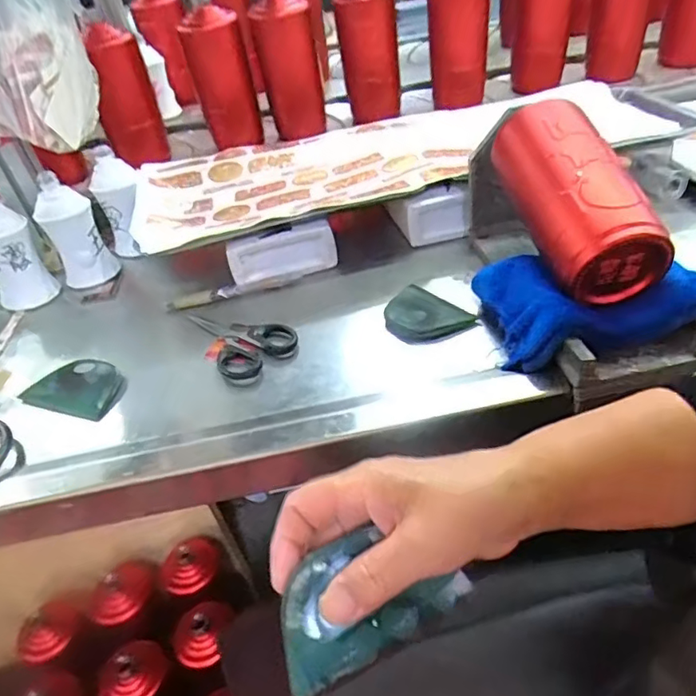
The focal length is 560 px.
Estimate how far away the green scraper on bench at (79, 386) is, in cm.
48.4
